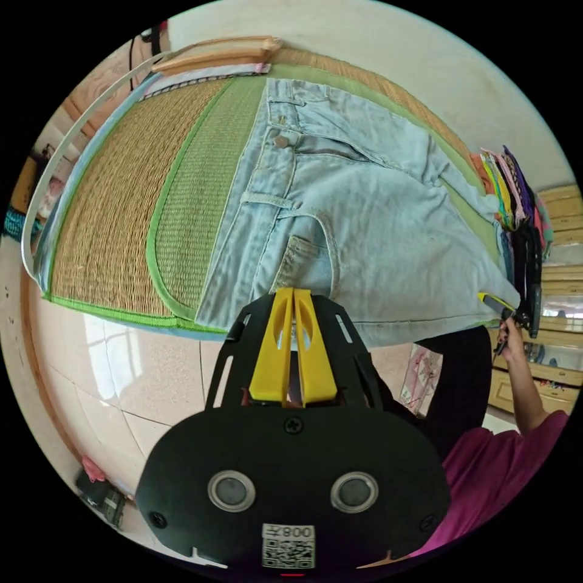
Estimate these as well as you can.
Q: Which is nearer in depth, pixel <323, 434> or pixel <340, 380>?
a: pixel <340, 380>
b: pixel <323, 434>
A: b
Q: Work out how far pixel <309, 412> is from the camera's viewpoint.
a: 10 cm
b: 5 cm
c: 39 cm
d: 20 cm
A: b
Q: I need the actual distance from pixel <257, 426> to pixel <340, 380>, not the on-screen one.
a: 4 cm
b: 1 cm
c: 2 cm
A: a
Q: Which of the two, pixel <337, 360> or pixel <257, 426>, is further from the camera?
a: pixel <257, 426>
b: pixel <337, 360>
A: b
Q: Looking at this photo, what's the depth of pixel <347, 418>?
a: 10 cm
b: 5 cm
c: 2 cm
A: b
